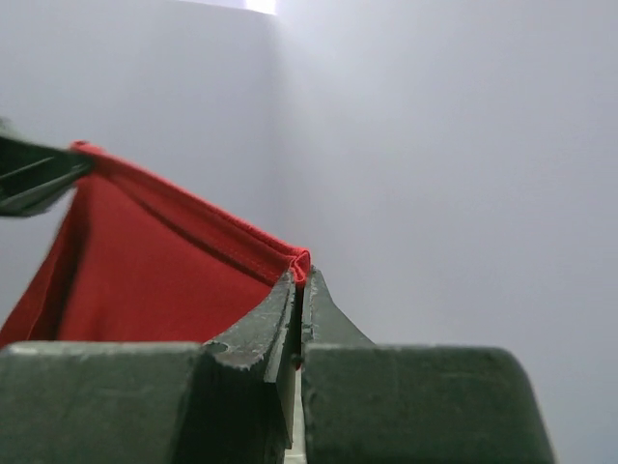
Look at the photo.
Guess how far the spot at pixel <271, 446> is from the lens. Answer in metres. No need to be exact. Depth: 0.07 m.
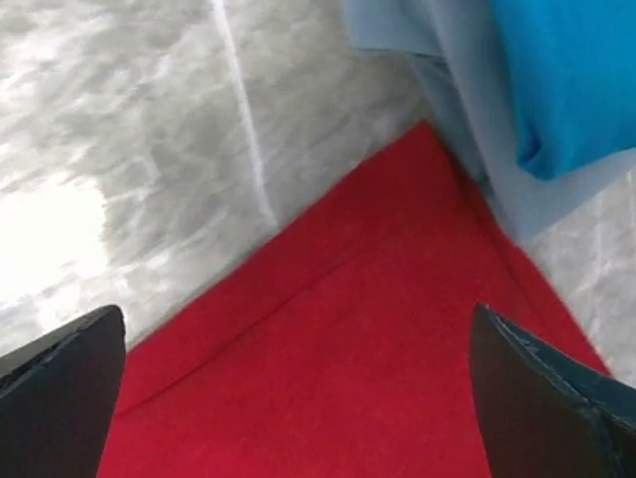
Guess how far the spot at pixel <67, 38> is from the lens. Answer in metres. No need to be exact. Depth: 0.19 m.
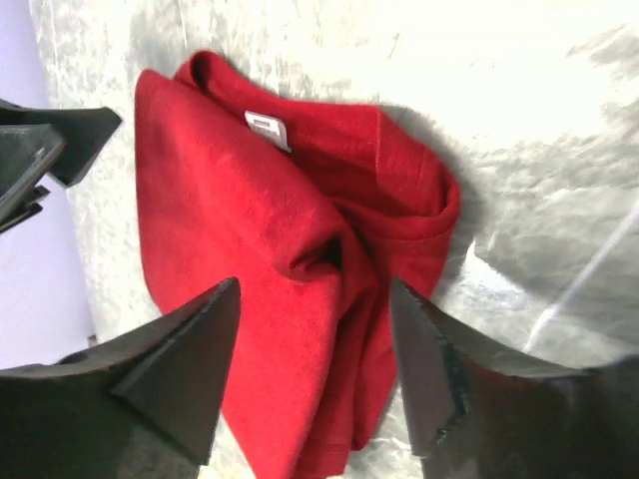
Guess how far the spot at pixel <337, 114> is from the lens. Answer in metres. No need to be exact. Depth: 0.18 m.
